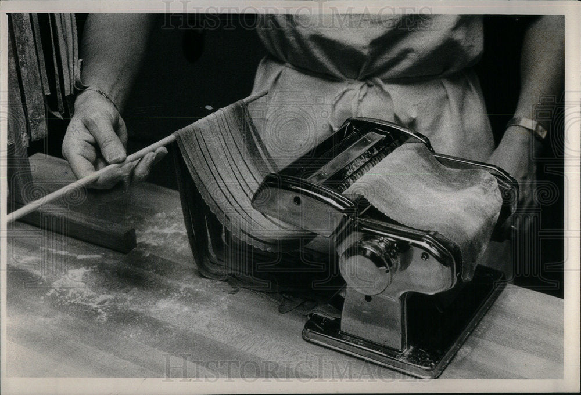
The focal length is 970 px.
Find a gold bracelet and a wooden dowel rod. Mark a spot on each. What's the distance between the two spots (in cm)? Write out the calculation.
Gold bracelet: at (529, 126), depth ≈ 133.7 cm
Wooden dowel rod: at (97, 174), depth ≈ 128.0 cm
Difference in the image plane ≈ 59.1 cm
Depth difference = 133.7 - 128.0 = 5.7 cm
Distance = √(difference in the image plane² + depth difference²) = √(59.1² + 5.7²) = 59.4 cm
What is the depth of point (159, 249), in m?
1.431
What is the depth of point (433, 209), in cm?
120.7
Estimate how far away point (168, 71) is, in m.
1.329
